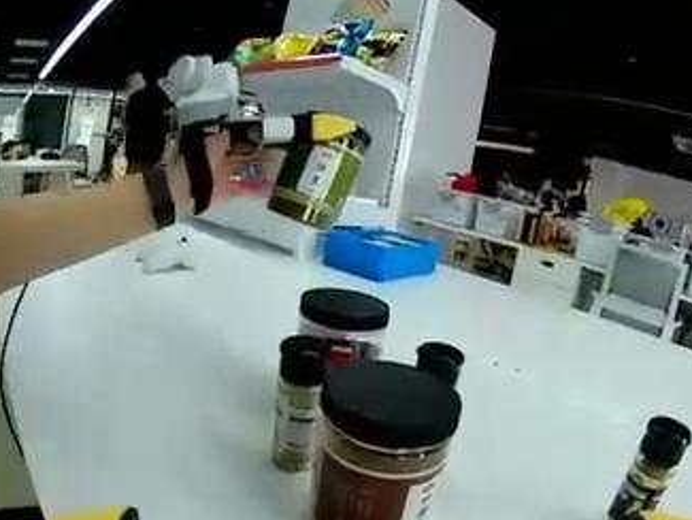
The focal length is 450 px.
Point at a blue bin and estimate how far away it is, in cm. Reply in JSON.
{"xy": [380, 256], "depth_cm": 102.6}
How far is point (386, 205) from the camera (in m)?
1.35
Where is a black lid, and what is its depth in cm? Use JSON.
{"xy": [390, 405], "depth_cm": 24.7}
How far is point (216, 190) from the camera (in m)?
0.45
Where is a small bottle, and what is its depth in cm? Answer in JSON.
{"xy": [665, 444], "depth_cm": 28.0}
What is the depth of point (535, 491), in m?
0.37
